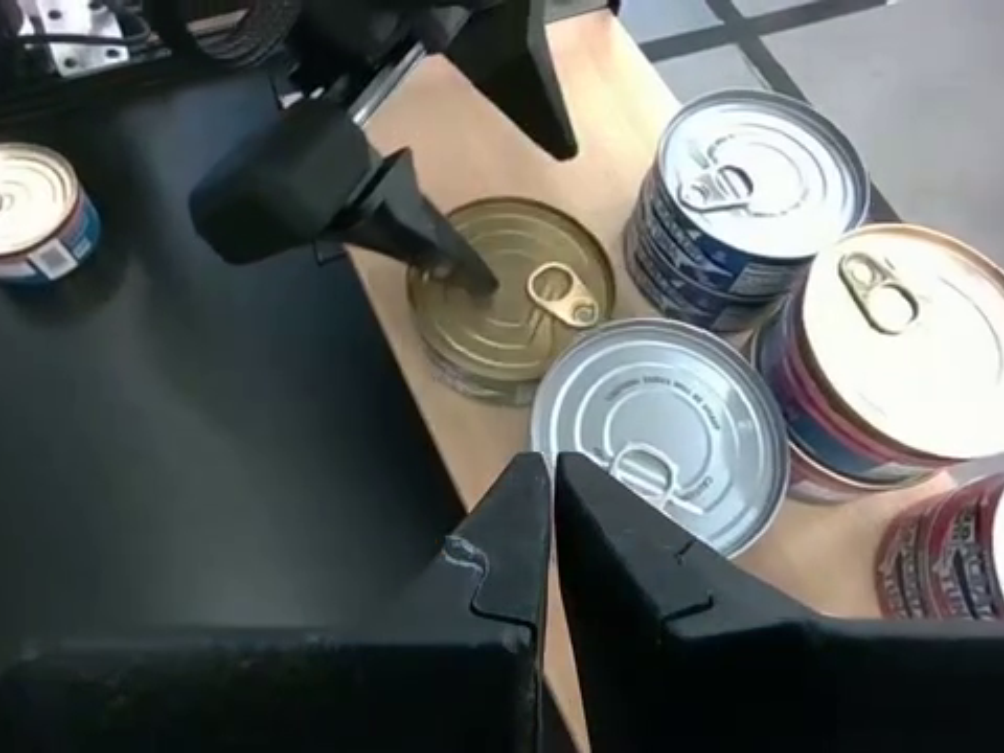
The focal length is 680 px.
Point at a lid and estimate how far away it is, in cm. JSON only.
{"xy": [653, 400], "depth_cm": 22.9}
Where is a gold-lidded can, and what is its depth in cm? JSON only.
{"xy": [494, 337], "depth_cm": 27.7}
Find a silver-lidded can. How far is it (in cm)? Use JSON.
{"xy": [11, 212], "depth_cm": 42.5}
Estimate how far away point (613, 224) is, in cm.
33.2
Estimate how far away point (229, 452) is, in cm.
42.0
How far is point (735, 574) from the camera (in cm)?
6.7
